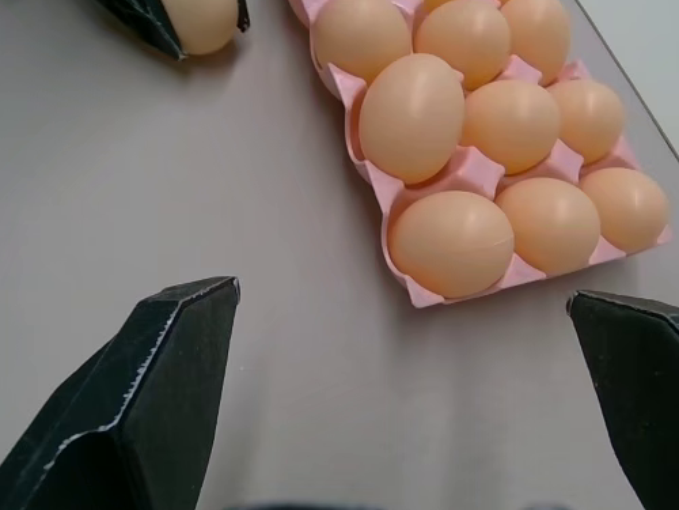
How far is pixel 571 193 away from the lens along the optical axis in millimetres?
197

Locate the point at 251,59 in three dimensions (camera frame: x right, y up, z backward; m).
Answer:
(-0.038, 0.086, -0.241)

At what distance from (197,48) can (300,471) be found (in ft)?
0.555

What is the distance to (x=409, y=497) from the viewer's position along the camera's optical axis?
0.166m

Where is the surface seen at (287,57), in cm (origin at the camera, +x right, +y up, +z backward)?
(-2.3, 9.0, -24.7)

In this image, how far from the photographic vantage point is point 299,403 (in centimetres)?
17.2

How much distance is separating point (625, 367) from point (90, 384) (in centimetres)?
7.6

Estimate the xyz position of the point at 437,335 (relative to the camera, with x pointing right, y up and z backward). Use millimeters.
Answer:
(37, -30, -201)

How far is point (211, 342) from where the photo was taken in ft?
0.293

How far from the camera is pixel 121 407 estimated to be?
0.059 meters

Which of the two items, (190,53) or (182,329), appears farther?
(190,53)

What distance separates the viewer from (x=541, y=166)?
8.50 inches

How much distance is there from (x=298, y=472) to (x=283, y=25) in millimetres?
199

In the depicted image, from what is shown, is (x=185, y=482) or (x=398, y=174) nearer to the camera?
(x=185, y=482)

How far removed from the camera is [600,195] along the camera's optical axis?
8.40 inches

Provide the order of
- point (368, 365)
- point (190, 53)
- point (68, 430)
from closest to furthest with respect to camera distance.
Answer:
point (68, 430)
point (368, 365)
point (190, 53)

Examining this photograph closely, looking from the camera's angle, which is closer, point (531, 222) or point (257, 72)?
point (531, 222)

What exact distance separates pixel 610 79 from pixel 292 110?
0.200m

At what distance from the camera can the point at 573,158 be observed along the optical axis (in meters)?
0.223

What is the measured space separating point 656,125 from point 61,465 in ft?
1.122

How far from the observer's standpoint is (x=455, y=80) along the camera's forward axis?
191 mm

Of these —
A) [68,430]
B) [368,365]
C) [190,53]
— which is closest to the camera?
[68,430]

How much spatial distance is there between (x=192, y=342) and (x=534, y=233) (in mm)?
150
